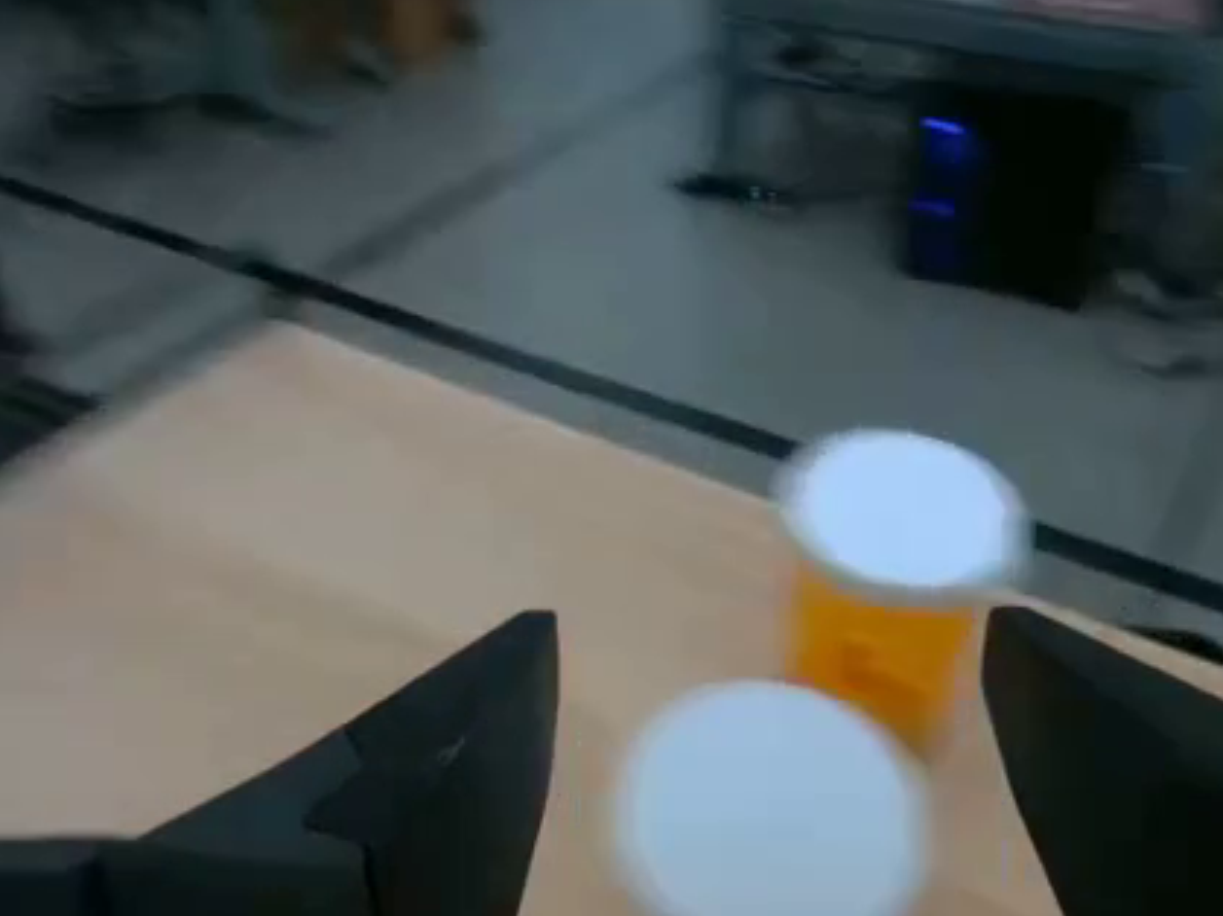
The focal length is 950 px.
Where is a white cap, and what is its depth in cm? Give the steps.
Pixel: (769, 794)
Endpoints: (614, 832), (926, 832)
Apparent size = 926 - 614 = 312 px
Physical size ~ 4.3 cm
Depth = focal length * physical size / apparent size = 950 * 4.3 / 312 = 13.1 cm
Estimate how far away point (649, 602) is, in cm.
24.8
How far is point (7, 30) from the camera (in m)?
3.196
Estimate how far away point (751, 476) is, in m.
1.806
